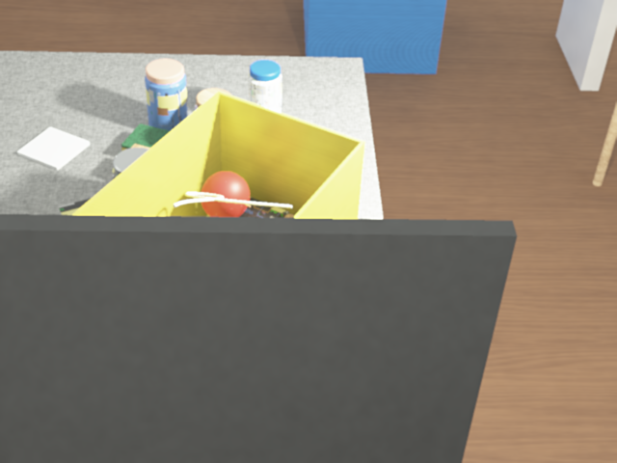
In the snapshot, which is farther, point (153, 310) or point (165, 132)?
point (165, 132)

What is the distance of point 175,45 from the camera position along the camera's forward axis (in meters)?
3.463

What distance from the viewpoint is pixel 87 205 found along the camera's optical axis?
126.2 centimetres

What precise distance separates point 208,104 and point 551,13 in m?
2.650

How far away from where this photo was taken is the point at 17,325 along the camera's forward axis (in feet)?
2.731

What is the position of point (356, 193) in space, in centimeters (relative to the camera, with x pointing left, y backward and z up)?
(-7.4, -144.4, 5.9)

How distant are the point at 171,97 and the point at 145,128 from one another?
78 mm

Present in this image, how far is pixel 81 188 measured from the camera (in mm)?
1638

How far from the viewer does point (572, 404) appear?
2256 mm

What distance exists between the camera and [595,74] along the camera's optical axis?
328.6cm

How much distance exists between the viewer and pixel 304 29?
141.40 inches

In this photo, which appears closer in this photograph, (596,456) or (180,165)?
(180,165)

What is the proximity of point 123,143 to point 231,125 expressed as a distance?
0.279 metres

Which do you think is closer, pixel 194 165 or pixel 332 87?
pixel 194 165

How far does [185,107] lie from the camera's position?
1.749m

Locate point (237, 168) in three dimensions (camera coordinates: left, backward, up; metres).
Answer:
(0.118, -1.560, 0.105)

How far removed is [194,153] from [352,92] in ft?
1.745
